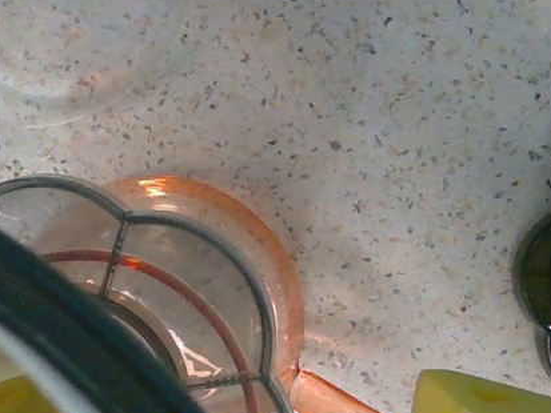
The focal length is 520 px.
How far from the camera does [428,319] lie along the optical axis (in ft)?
0.655

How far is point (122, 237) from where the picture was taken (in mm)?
103

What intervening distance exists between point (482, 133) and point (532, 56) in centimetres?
3.2

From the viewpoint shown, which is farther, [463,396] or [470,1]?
[470,1]

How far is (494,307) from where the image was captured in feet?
0.654

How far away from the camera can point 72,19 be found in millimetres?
192

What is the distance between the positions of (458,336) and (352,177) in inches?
2.80

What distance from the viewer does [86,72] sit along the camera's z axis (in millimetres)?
193

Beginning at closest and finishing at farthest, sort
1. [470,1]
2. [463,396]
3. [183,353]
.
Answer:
[463,396] → [183,353] → [470,1]

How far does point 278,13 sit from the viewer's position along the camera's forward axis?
0.629ft

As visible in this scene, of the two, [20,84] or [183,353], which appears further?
[20,84]

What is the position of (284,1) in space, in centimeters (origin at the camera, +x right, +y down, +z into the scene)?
(0.3, -7.5, 19.2)

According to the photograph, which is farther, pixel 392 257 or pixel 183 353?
pixel 392 257

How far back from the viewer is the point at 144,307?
4.08 inches

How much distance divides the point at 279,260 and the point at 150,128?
0.070 m

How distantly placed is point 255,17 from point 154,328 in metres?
0.130

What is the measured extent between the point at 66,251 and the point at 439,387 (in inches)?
2.89

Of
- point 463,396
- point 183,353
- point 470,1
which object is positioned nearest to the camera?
point 463,396

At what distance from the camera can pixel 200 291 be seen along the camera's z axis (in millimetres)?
104

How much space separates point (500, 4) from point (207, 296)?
0.515 feet

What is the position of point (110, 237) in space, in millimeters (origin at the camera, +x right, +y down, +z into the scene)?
(-33, 6, 103)

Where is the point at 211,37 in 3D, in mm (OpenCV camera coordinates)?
(-24, -63, 192)

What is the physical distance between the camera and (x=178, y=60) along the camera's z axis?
193 millimetres
